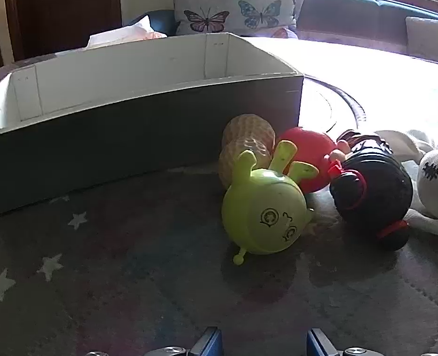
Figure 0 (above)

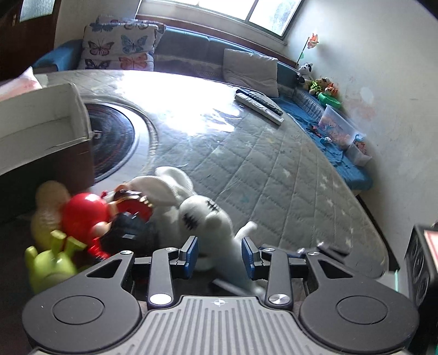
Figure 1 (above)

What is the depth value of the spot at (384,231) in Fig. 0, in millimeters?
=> ~203 mm
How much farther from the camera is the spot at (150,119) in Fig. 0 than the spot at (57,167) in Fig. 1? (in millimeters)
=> 97 mm
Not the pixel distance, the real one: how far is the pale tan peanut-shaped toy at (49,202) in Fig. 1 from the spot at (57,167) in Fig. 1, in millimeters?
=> ~36 mm
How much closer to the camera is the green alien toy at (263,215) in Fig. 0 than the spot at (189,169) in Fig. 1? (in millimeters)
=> 102 mm
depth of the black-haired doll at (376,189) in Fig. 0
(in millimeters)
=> ~196 mm
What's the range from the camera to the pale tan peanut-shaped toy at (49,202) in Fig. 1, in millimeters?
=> ~134 mm
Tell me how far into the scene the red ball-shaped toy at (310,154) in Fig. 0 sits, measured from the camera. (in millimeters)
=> ~225 mm
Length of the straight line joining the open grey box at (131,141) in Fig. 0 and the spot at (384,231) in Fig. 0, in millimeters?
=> ~186 mm
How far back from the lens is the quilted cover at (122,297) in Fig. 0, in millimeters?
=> ~185 mm
